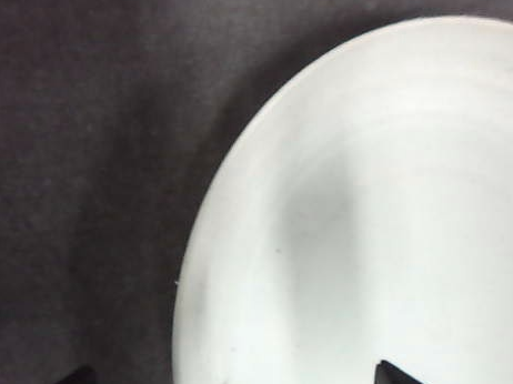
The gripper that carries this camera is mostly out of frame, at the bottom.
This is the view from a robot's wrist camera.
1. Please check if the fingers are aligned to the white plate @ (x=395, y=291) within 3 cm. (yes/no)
No.
